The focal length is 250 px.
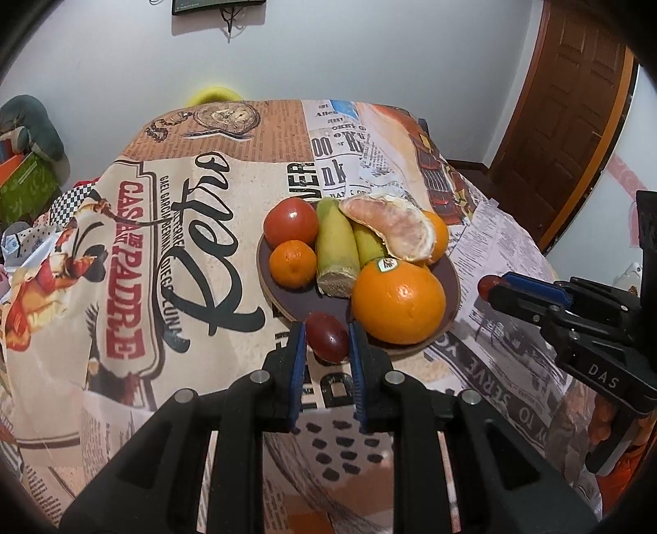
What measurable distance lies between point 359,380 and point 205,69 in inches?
49.16

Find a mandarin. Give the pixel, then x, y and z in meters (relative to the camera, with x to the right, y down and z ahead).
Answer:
[292,263], at (-0.027, -0.001, 0.184)

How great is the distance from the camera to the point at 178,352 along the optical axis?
0.16 metres

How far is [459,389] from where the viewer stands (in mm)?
168

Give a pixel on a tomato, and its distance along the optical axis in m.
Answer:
(290,221), 0.203 m

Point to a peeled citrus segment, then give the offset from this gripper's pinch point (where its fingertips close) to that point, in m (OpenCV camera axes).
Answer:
(390,226), offset (0.051, -0.067, 0.075)

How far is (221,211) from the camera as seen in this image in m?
0.27

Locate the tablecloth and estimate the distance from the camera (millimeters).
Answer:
(173, 255), 205 millimeters

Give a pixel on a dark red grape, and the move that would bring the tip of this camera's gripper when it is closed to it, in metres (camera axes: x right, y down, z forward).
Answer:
(327, 337), offset (0.000, -0.002, -0.020)

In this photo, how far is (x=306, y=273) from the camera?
0.19 meters

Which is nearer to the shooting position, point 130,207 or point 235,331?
point 235,331

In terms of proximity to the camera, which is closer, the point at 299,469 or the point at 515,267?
the point at 299,469

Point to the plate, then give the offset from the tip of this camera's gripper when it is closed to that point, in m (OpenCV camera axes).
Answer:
(288,305), offset (-0.029, -0.005, 0.049)

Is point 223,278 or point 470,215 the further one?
point 470,215

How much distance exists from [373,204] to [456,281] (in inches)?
4.39

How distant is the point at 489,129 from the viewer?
1.52 meters

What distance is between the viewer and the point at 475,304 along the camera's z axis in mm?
233

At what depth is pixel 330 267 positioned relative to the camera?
0.19 meters

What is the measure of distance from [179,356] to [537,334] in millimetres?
358

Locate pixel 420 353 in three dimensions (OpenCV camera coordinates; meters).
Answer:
(0.074, 0.072, 0.186)

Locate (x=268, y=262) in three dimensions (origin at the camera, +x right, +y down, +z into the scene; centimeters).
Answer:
(-5.0, -0.2, 20.4)

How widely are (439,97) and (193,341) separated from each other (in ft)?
5.62

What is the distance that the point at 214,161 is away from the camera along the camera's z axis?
298 millimetres
